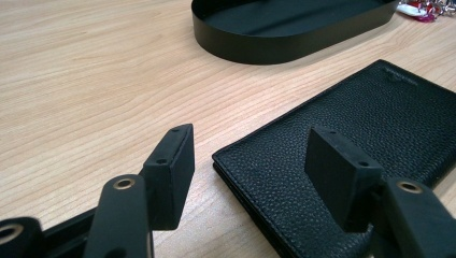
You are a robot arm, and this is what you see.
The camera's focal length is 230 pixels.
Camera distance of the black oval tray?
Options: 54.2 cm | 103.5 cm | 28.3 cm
28.3 cm
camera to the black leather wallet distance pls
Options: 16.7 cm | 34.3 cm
16.7 cm
